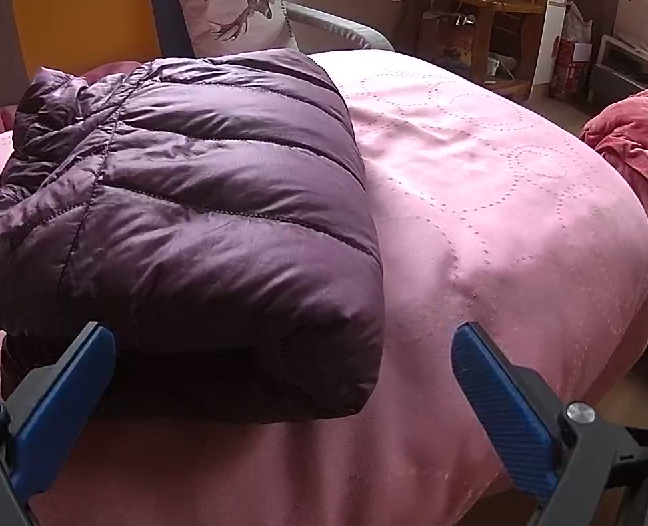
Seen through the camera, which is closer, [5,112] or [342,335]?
[342,335]

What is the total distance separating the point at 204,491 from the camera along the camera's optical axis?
7.02 inches

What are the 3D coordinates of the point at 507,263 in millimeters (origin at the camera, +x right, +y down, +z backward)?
(138, 3, -289)

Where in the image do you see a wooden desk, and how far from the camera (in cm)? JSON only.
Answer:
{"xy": [481, 14], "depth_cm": 144.8}

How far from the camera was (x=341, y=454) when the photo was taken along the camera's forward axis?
203 millimetres

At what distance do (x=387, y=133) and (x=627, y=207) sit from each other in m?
0.29

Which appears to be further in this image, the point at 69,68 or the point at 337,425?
the point at 69,68

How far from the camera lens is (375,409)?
22.1 cm

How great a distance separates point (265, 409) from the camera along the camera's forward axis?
6.78 inches

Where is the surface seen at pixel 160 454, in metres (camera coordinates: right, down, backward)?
(-0.082, 0.104, -0.188)

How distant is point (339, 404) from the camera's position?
0.17m

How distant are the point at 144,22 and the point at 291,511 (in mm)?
1158

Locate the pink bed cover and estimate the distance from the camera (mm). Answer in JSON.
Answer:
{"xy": [481, 180], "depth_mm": 364}

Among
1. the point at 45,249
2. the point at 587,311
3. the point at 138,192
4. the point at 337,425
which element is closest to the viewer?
the point at 45,249

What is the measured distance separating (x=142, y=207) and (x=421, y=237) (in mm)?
203

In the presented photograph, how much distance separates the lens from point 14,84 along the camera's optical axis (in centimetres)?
77.2

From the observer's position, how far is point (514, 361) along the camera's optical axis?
245mm

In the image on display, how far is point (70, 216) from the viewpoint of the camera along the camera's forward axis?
15.3 cm

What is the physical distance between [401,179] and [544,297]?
0.545 feet
